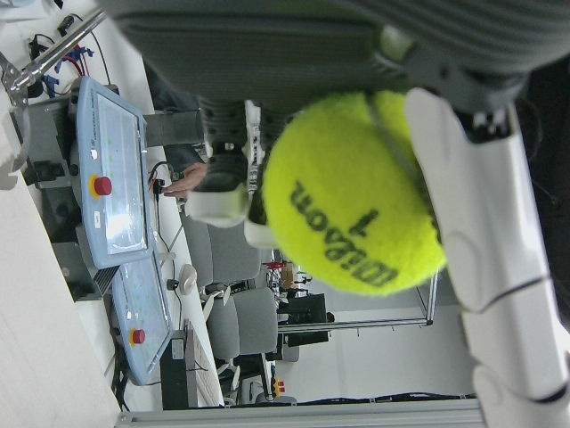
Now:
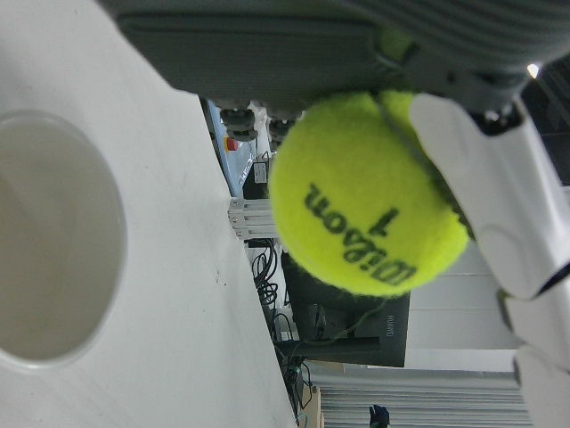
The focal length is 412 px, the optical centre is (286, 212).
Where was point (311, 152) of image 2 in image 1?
moved
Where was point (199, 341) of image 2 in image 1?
out of view
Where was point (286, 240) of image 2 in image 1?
moved
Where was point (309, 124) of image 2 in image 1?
moved
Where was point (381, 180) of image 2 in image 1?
moved
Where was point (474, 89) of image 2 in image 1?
on the gripper
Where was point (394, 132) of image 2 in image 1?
moved
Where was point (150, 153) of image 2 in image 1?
[7, 410]
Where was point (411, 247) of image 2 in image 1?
moved
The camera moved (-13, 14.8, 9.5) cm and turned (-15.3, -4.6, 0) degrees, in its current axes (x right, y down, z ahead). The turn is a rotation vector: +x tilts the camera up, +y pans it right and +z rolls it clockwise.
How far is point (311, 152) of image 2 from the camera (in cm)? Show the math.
Match in image 1: it moved, so can't triangulate
Depth ≈ 9.9 cm
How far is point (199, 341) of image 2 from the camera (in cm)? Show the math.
Match in image 1: out of view, so can't triangulate
Depth ≈ 53.2 cm
